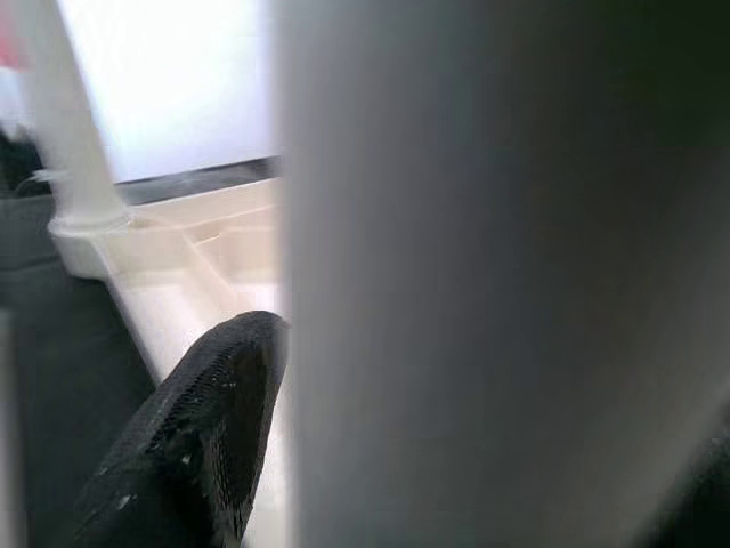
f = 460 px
In this picture, how far from the camera is point (22, 38)? -> 10.3 in
How far is point (421, 134) from me, looking through this camera? -> 3.2 in
How far away does point (413, 199) sit from the point where this was shot? -> 2.6 in
Give me the range from the camera to point (225, 510). -> 2.7 in
How distant is point (413, 199) from point (169, 393)? -> 1.7 in
What's the camera's distance to point (169, 393)? -> 2.5 in
Tell me the distance from the camera to point (142, 260). -> 12.2 in
